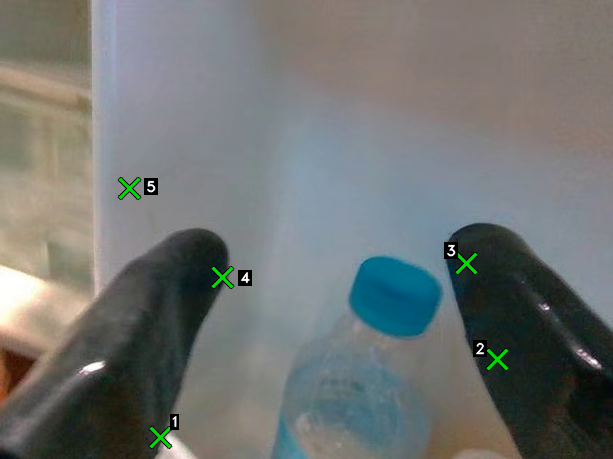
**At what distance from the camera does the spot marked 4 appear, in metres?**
The camera is 0.10 m from the spot marked 4.

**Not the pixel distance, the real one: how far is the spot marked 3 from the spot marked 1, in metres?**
Best guess: 0.07 m.

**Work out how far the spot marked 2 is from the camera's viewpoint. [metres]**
The depth is 0.08 m.

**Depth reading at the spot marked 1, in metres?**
The spot marked 1 sits about 0.07 m away.

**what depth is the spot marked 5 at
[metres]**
I'd estimate 0.14 m.

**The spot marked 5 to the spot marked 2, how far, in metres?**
Straight line: 0.13 m.

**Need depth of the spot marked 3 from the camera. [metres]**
Roughly 0.09 m.

